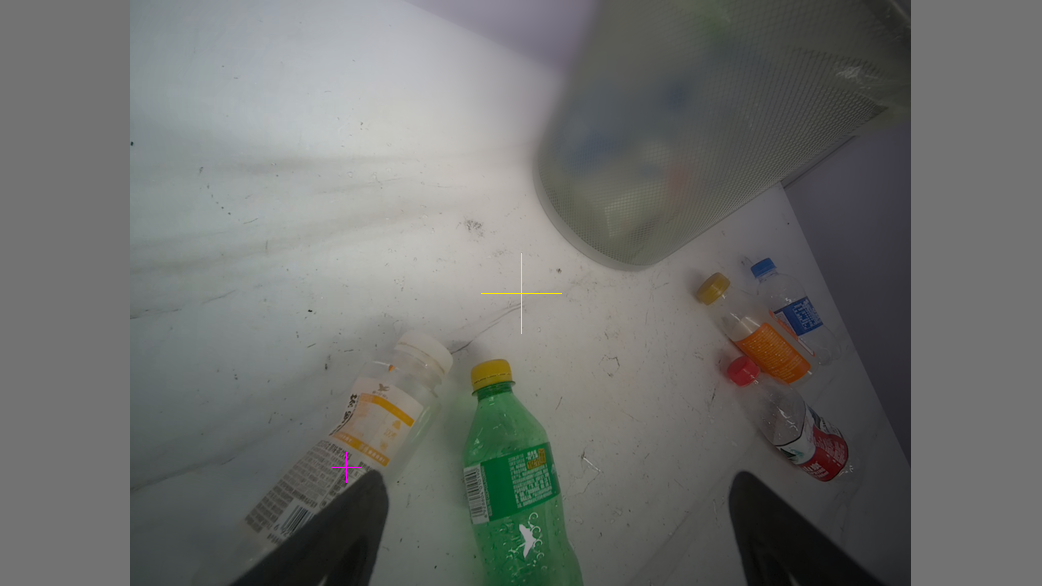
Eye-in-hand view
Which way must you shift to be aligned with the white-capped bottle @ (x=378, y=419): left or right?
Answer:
left
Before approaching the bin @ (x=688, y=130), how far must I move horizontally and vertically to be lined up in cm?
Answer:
right by 10.1 centimetres, then up by 7.8 centimetres
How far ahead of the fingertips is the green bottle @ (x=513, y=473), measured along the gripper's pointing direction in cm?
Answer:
8.3 centimetres
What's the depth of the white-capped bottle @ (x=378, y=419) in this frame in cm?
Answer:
19.2 centimetres
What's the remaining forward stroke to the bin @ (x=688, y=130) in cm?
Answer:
22.6 centimetres
